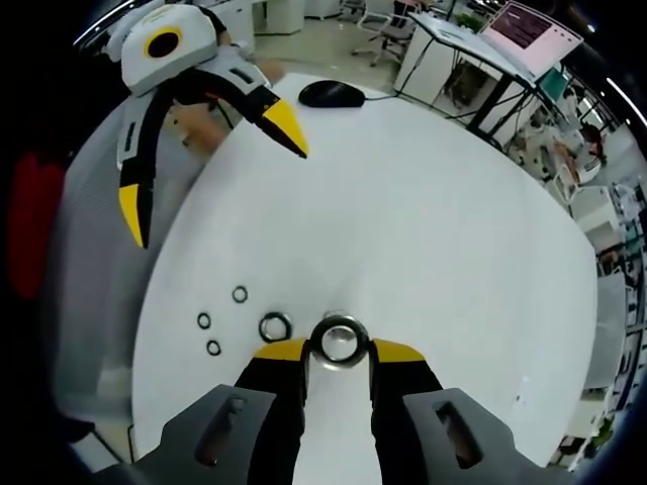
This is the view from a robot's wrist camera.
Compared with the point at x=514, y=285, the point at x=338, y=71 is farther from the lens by 53 in.
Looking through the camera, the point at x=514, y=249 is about 10 in away.
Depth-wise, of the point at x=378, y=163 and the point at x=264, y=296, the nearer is the point at x=264, y=296.
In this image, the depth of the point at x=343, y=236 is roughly 9 in.
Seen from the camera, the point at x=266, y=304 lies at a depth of 8 in.
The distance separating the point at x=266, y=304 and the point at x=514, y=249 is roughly 15 in.
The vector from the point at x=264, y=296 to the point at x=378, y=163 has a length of 9 in.
